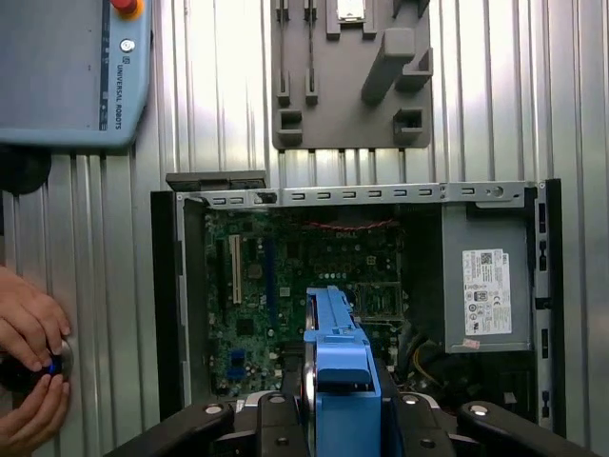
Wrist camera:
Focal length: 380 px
Question: Which sits further from the lens, the power supply @ column 484, row 286 or the blue carrier @ column 338, row 366? Reply in plain English.
Answer: The more distant is the power supply.

Question: What's the depth of the point at column 456, row 214 in this frame, in centimeters? A rough figure will do. Reply in plain English.
Answer: 34 cm.

Question: the depth at the pendant @ column 70, row 67, in centimeters? A rough figure will do. Reply in plain English.
Answer: Maybe 47 cm.

